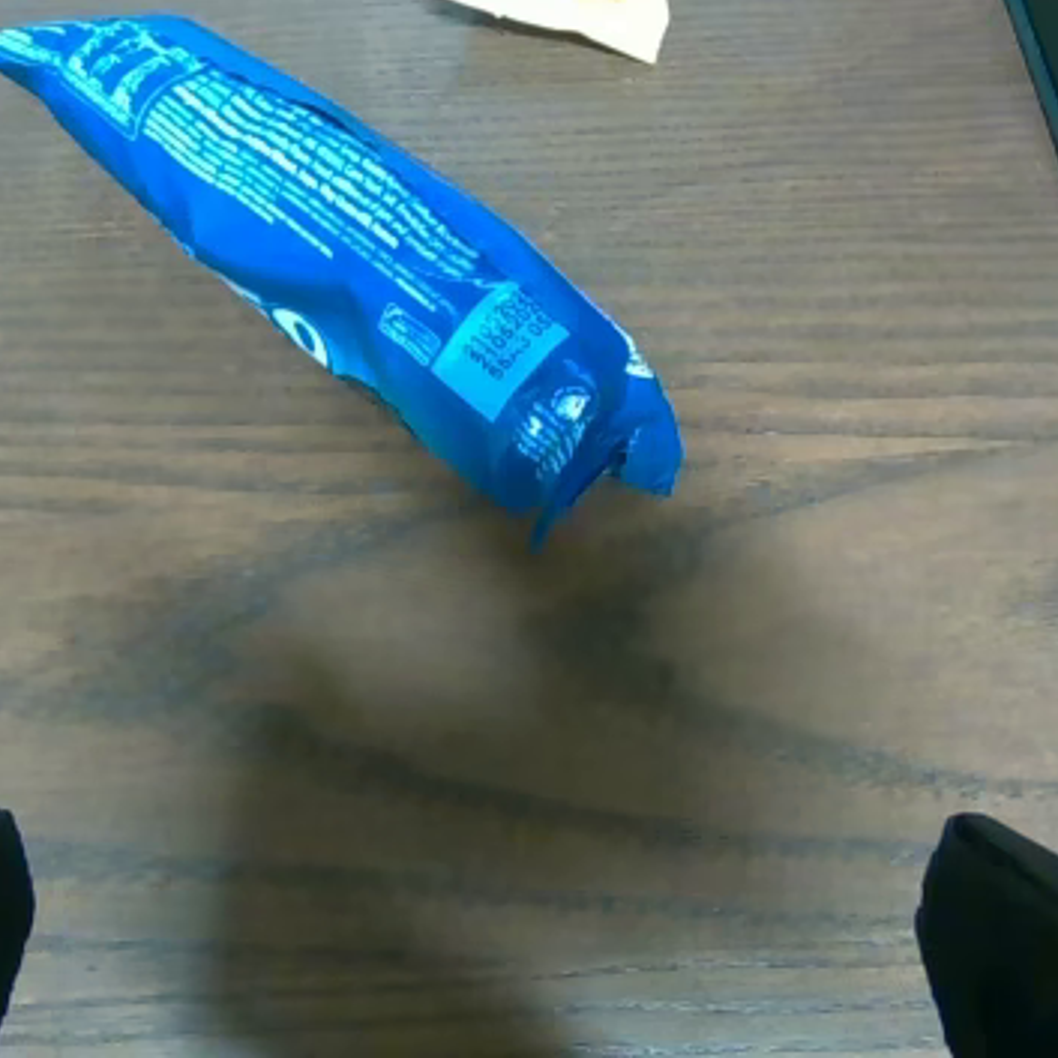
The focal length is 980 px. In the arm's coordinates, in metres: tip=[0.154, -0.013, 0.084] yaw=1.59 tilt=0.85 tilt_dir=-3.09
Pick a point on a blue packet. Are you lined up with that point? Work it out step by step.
Blue packet: at (403, 283)
Spot straight below the gripper: (473, 894)
Offset right in the image ≈ -0.014 m
Offset up in the image ≈ 0.109 m
Image right, in the arm's axes = (cos(yaw), sin(yaw)) = (cos(1.59), sin(1.59)) = (-0.019, 1.000)
Image up, in the arm's axes = (-sin(yaw), cos(yaw)) = (-1.000, -0.019)
Move = offset right × image right + offset up × image up = -0.014 × (-0.019, 1.000) + 0.109 × (-1.000, -0.019) = (-0.109, -0.016) m
New position = tip + move = (0.154, -0.013) + (-0.109, -0.016) = (0.045, -0.029) m
Length of the move = √((-0.109)² + (-0.016)²) = 0.110 m
Lined up (within 0.02 m)? 0.110 ≥ 0.02, so no
